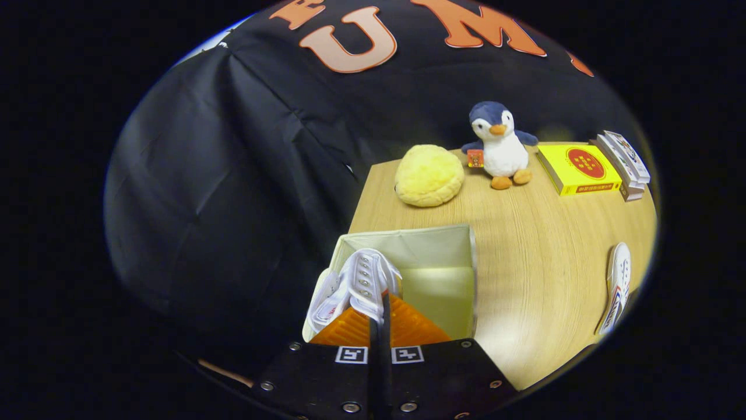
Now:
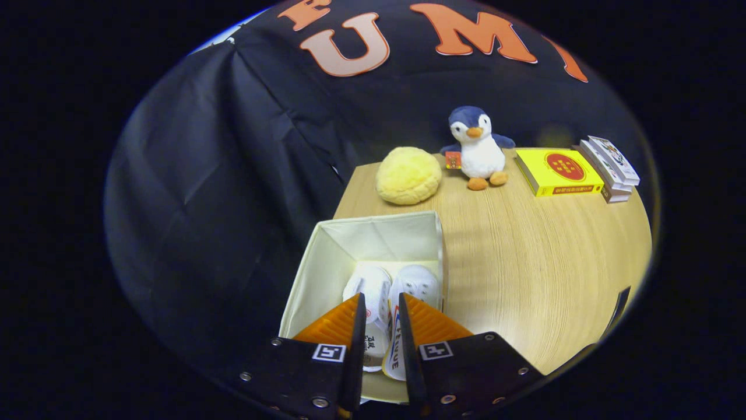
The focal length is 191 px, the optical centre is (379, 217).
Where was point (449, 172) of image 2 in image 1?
[471, 170]
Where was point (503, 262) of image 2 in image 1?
[529, 266]
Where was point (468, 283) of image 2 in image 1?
[494, 288]
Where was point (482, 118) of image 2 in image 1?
[505, 114]
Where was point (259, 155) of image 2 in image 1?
[270, 158]
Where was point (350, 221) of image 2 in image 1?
[376, 235]
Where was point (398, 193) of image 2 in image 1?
[420, 196]
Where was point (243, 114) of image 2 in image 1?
[249, 118]
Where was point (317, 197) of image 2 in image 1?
[333, 197]
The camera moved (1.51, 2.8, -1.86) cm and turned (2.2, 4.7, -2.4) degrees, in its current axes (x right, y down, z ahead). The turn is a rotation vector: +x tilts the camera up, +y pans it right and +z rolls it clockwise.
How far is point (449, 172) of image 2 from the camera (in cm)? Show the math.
Same point in image 1: (471, 170)
Lens distortion: too large to triangulate
Depth by eye ~ 50.3 cm
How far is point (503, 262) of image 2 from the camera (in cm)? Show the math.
Same point in image 1: (529, 266)
Lens distortion: too large to triangulate
Depth by eye ~ 29.6 cm
